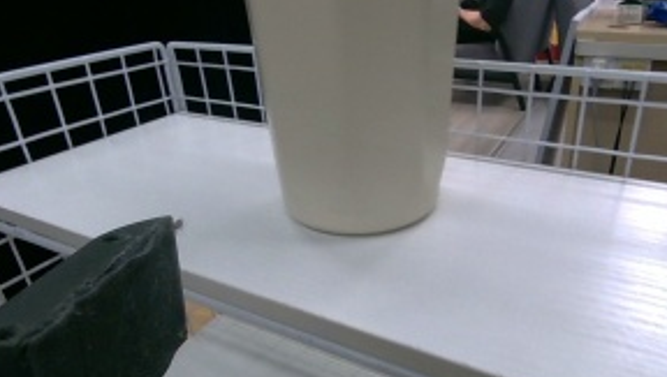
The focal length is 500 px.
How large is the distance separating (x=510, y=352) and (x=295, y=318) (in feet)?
0.222

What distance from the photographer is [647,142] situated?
1349 mm

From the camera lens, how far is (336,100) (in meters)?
0.174

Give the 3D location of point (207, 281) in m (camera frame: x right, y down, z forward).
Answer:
(-0.044, 0.033, 0.183)

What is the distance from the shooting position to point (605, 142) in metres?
1.422

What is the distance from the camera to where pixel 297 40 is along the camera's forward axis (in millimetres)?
170

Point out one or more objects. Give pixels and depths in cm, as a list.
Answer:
- cup (355, 72): 16.9 cm
- white shelf board (545, 271): 16.5 cm

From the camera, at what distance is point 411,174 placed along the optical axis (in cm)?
19.1

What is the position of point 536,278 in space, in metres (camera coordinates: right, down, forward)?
(0.068, 0.030, 0.162)

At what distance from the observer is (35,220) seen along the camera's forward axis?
0.240m

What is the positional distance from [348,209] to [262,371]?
0.826 feet

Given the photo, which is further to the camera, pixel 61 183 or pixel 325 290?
pixel 61 183

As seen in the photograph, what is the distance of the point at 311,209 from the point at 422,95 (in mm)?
61

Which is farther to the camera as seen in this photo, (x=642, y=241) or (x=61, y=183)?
(x=61, y=183)

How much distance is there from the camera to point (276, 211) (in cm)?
22.3

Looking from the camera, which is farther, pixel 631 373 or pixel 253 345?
pixel 253 345

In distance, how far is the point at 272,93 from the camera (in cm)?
19.0
